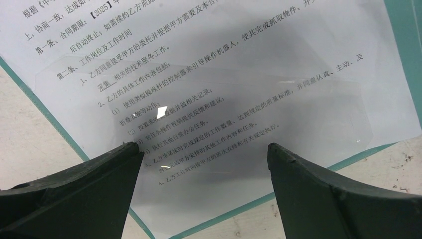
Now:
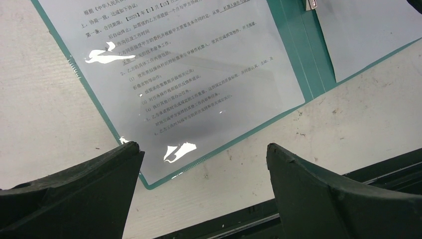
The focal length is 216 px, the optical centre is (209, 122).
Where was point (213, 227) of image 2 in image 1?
out of view
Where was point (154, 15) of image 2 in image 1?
[136, 1]
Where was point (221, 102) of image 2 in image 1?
[259, 137]
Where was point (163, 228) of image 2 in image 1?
out of view
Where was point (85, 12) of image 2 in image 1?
[25, 13]
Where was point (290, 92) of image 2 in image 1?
[390, 114]
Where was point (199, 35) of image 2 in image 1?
[220, 28]
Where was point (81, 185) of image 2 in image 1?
on the gripper
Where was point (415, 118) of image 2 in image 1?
out of view
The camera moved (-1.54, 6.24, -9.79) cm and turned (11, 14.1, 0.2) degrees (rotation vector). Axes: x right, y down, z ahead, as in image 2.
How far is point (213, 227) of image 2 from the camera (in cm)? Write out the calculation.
Match in image 1: out of view, so can't triangulate
Estimated depth ≈ 27.4 cm
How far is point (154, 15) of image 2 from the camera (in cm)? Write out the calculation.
Match in image 1: (136, 1)
Lens distortion: small
With the camera's turn undone = (136, 1) rotated by (-11, -14.1, -0.2) degrees = (80, 41)
Parallax in x = 80 − 154 = -74 px
Pixels from centre = 80 − 209 = -129 px
Depth = (focal length × move right − pixels from centre × move ahead) / parallax = (216 × (-1.54) − (-129) × (-9.79)) / (-74) = (-332.64 − 1262.91) / (-74) = -1595.55 / (-74) = 21.6 cm
